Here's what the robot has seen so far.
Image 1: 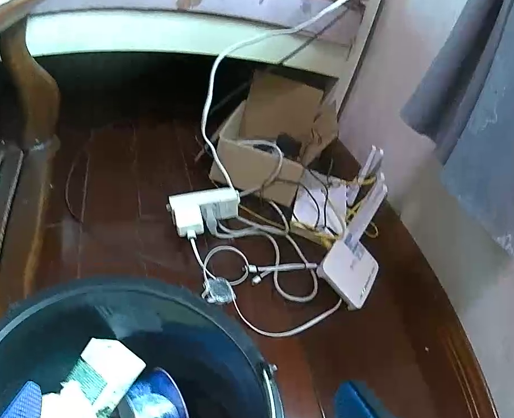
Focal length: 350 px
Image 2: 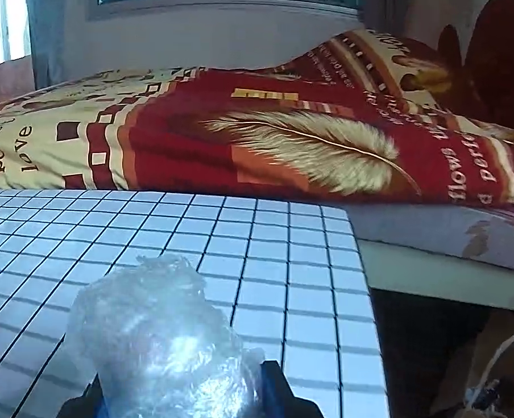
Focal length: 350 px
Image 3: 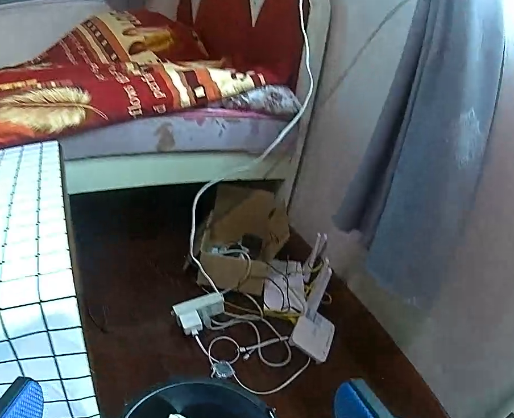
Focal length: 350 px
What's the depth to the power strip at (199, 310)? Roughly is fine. It's roughly 0.84 meters from the lens.
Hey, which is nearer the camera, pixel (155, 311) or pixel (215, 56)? Pixel (155, 311) is nearer.
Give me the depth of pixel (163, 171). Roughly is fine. Its depth is about 0.94 meters.
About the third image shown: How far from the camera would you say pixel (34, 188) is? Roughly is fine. 0.48 meters, roughly.
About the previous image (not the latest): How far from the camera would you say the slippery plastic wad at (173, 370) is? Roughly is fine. That's 0.08 meters.
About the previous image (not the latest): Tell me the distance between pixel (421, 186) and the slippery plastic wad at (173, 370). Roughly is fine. 0.51 meters or so.
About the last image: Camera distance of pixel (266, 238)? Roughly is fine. Roughly 1.13 meters.
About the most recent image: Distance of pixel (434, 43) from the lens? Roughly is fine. Estimated at 0.54 meters.
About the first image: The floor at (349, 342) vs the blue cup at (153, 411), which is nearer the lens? Going with the blue cup.
